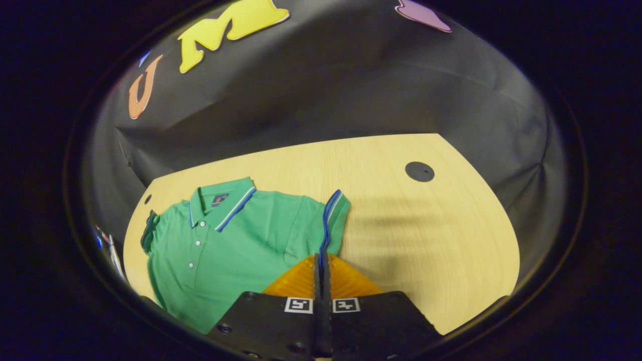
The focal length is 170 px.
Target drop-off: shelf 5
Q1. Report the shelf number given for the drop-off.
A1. Shelf 5

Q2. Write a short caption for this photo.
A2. A robot gripper holds part of a green polo shirt above a light wood table.

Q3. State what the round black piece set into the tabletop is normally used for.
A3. Passing cables through the desk

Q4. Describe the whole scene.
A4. Seen through a wide fisheye lens, a green collared shirt with blue and white trim lies on a light wood table, with a two-fingered gripper pinching its edge at the bottom of the view. Behind the table is a dark cloth-like backdrop with colourful letter shapes, including a yellow M and an orange U.

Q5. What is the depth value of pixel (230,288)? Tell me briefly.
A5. 0.133 m, roughly.

